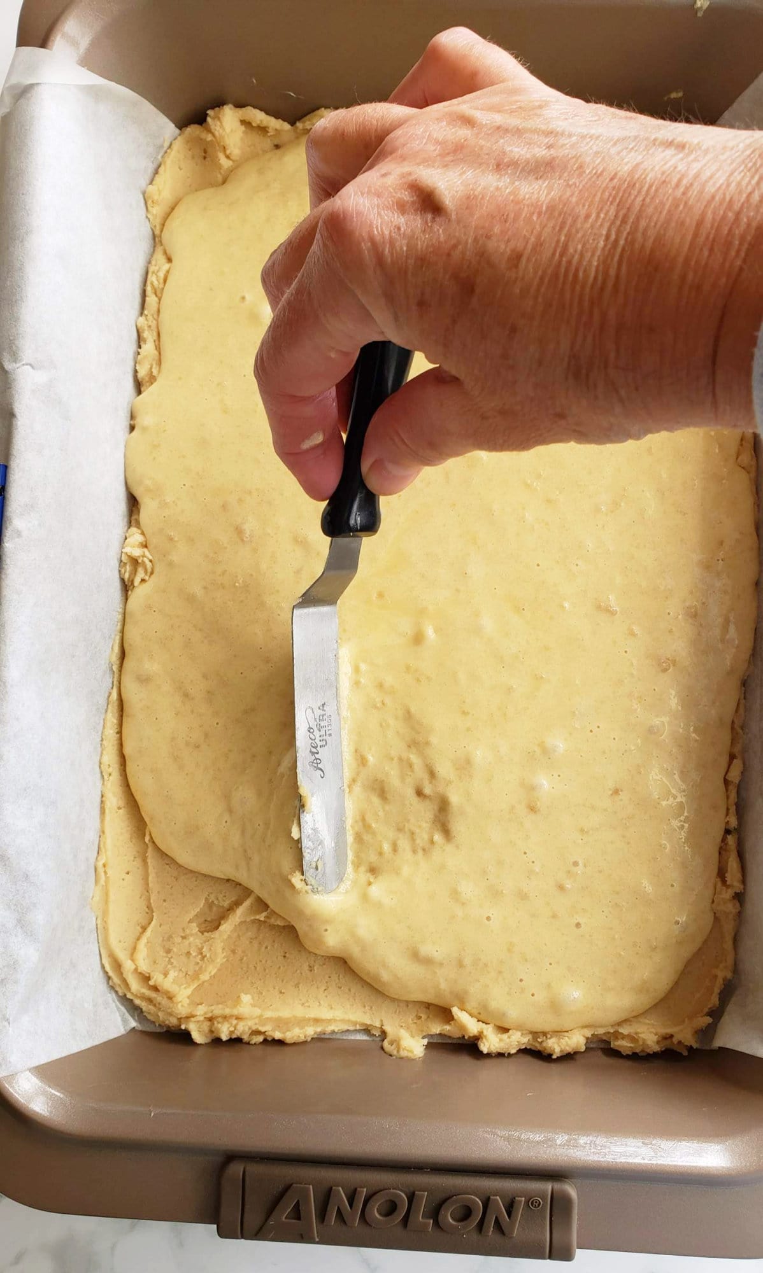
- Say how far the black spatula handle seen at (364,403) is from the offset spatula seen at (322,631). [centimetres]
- Around 8.4 cm.
